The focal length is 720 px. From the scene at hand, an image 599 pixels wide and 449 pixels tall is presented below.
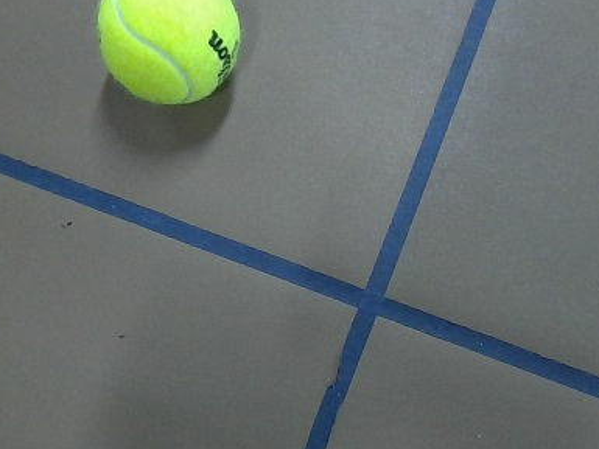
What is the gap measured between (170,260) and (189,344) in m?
0.044

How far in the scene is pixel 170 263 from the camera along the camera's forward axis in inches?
14.46

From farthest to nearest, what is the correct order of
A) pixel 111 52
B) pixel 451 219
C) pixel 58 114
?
pixel 58 114 > pixel 451 219 > pixel 111 52

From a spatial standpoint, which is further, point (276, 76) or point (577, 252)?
point (276, 76)

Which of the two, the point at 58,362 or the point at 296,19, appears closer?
the point at 58,362

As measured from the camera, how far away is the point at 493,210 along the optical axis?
36.4 centimetres

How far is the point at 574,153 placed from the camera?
369mm

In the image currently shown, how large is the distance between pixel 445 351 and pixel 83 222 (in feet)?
0.637

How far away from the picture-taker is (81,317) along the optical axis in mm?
363

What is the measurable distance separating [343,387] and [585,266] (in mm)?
137

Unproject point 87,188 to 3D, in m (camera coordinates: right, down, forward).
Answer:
(-0.108, -0.018, 0.378)

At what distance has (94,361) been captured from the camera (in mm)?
358

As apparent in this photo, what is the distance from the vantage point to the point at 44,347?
361 mm

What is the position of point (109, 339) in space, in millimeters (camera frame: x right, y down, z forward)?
(-93, 57, 360)

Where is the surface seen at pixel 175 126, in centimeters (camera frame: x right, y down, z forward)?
(-6.4, -5.1, 38.3)

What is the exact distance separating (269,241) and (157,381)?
8.8cm

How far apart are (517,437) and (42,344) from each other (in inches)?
9.33

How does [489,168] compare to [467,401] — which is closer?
[467,401]

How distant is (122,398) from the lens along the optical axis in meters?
0.353

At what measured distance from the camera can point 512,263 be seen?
358 mm

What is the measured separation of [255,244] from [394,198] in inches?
2.94

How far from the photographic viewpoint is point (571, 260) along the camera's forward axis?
356 mm

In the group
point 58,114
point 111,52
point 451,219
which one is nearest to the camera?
point 111,52
